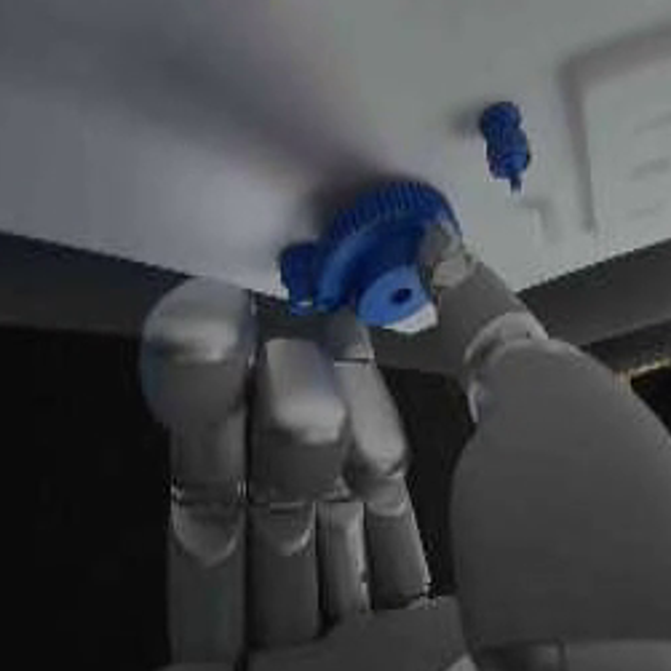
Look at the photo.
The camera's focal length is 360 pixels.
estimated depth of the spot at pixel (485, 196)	0.137 m
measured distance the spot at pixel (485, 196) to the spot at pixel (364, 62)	0.078 m
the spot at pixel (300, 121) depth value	0.098 m
